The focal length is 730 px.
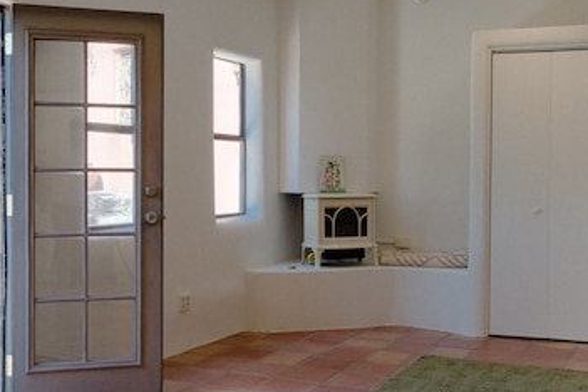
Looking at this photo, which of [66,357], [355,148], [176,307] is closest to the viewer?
[66,357]

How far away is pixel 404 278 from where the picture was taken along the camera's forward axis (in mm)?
5603

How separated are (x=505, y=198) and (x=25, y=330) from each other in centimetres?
328

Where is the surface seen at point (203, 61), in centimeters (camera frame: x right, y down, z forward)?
(-61, -91, 501)

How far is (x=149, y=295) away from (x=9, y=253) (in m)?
0.72

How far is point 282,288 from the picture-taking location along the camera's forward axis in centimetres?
547

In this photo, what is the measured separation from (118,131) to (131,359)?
3.88 feet

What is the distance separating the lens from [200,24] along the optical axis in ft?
16.3

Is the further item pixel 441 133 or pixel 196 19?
pixel 441 133

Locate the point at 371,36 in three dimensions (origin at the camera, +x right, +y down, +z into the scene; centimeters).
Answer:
(64, -131, 603)

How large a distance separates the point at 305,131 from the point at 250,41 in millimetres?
819

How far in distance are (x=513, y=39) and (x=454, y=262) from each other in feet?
5.54

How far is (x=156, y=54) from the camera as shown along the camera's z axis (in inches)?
152

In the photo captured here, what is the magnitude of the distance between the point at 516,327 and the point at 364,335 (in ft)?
3.60

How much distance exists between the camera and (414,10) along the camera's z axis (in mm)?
6068

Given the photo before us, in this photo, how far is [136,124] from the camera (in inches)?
152

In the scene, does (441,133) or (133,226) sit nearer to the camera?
(133,226)

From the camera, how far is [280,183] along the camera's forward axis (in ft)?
19.3

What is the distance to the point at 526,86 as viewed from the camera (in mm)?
5128

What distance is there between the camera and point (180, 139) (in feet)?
15.7

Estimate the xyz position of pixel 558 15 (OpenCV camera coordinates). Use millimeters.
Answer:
(2065, -1404, 5650)

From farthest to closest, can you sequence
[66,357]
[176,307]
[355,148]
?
1. [355,148]
2. [176,307]
3. [66,357]

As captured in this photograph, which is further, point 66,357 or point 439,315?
point 439,315
